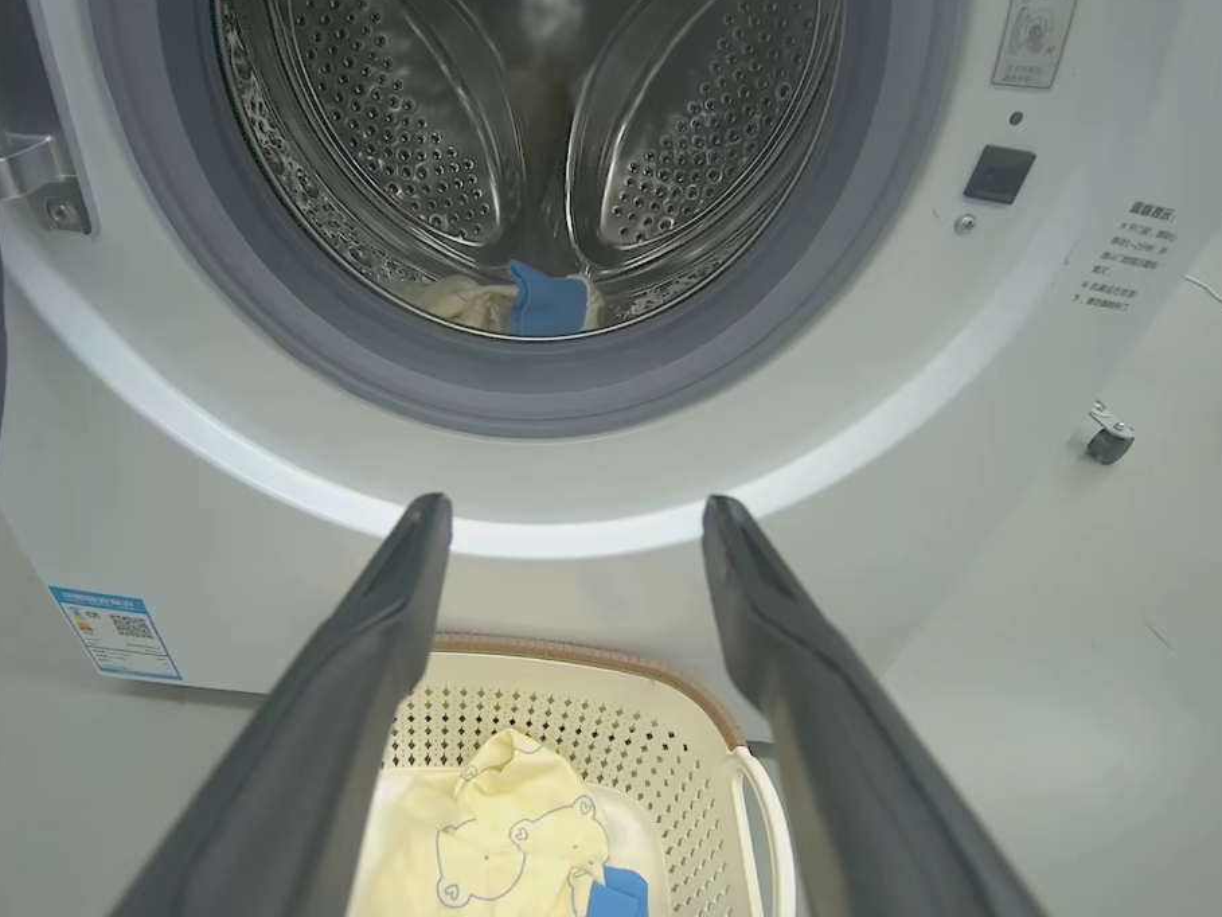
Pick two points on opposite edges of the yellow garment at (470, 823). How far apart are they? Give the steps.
True size ≈ 14.3 cm
Edge pixels: (390, 823), (601, 823)
Apparent size = 601 - 390 = 211 px
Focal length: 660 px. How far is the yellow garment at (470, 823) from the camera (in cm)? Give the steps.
Distance = focal length × true size / apparent size = 660 × 14.3 / 211 = 44.7 cm
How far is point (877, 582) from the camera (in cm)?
39.7
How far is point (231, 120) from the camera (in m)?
0.281
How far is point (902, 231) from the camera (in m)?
0.281
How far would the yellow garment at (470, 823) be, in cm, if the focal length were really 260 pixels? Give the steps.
Distance = focal length × true size / apparent size = 260 × 14.3 / 211 = 17.6 cm
